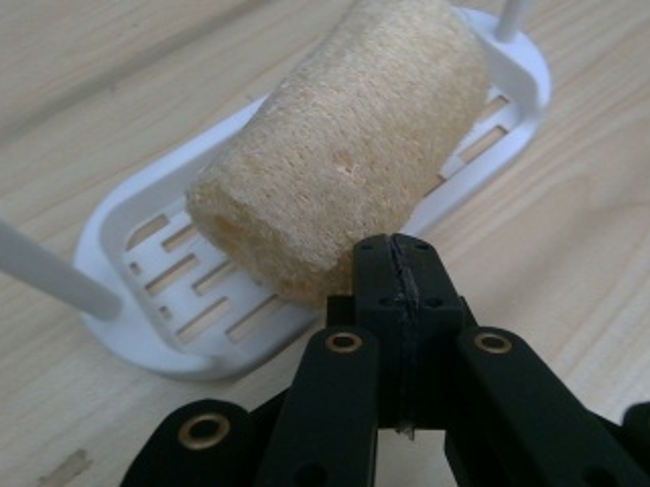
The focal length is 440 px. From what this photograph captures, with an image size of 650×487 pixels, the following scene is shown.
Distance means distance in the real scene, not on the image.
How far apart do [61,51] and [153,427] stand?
14.9 centimetres

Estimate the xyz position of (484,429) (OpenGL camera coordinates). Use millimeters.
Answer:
(22, -26, -60)

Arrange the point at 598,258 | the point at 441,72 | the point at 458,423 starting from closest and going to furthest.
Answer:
the point at 458,423 → the point at 441,72 → the point at 598,258

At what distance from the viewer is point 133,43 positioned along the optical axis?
17.9 cm

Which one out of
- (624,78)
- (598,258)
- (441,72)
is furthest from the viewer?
(624,78)

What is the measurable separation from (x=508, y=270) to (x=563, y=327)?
0.023 m

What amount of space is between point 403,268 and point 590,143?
0.110 metres

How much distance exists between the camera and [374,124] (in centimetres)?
11.0

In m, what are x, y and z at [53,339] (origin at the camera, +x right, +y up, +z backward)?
(-0.079, -0.028, -0.134)

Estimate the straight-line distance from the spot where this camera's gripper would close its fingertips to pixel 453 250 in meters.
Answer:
0.037

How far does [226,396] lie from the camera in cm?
12.5

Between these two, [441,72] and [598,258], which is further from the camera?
[598,258]

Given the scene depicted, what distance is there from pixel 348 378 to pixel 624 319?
110 mm

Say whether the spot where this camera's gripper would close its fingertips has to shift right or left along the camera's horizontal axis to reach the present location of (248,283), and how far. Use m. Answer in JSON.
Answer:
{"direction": "left", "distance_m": 0.039}

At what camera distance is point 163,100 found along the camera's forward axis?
167mm

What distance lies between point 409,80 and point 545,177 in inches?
2.70

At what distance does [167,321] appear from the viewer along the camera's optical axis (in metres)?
0.131

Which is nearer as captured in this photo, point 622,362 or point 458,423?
point 458,423

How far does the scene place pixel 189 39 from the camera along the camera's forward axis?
0.588 ft

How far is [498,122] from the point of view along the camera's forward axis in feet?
0.508

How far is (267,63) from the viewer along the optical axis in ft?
0.566

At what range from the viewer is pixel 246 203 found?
10.3 cm

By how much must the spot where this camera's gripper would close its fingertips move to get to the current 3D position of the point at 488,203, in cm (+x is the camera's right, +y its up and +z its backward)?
(3.8, 2.1, -3.2)

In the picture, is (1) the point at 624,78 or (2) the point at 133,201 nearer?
(2) the point at 133,201

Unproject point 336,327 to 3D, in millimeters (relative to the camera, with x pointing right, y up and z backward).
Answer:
(2, -14, -75)

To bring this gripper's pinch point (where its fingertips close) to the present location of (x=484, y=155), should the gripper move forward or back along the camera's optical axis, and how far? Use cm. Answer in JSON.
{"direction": "forward", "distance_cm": 3.4}

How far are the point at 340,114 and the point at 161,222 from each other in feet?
0.231
